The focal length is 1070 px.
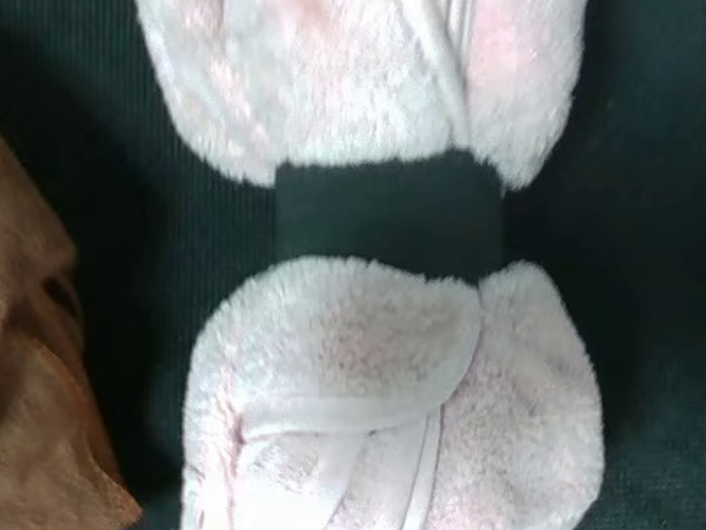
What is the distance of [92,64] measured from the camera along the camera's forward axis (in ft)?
0.935

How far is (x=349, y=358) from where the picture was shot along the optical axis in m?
0.214

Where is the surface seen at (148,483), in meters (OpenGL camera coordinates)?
(-0.054, -0.057, -0.283)

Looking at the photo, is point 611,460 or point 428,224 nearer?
point 428,224

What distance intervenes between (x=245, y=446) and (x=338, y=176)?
5.9cm

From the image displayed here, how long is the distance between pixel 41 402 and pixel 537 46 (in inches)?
5.27

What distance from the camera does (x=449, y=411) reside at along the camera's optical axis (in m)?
0.217

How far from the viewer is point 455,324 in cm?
22.0

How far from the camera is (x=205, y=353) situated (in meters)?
0.240

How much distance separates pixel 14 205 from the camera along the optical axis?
0.241 metres

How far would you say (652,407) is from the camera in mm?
285

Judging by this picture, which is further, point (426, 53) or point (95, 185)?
point (95, 185)

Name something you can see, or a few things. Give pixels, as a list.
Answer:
- black band [388,203]

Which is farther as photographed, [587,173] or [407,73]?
[587,173]

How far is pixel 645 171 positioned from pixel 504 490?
0.107 meters

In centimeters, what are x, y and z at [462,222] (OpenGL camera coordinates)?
(2.3, 0.9, -22.9)

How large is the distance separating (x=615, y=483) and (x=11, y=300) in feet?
0.526

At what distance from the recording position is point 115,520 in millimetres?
259
